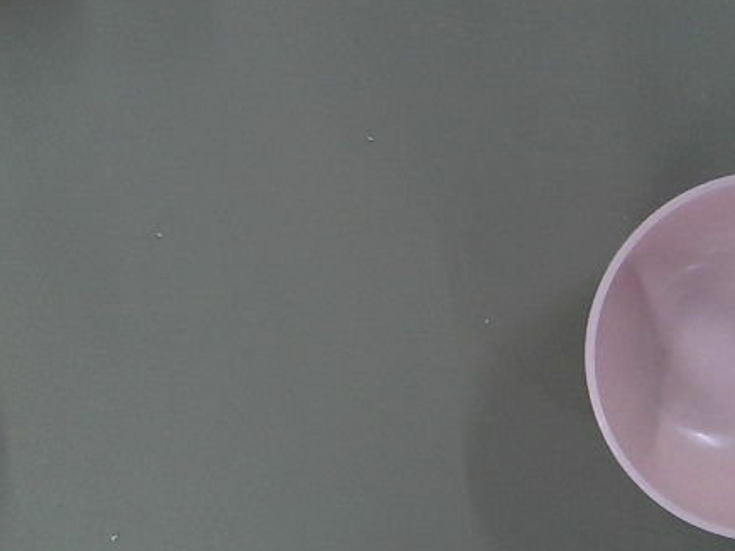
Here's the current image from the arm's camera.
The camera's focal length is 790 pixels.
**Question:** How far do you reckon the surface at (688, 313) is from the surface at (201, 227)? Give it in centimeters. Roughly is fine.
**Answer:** 21 cm

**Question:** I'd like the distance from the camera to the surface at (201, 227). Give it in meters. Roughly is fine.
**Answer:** 0.34 m

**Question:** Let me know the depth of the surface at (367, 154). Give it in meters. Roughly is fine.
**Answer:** 0.34 m

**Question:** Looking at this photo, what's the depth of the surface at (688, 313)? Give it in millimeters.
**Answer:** 326 mm

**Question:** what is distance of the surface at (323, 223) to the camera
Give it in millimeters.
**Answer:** 338 mm

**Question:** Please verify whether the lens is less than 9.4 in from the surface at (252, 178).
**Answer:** No

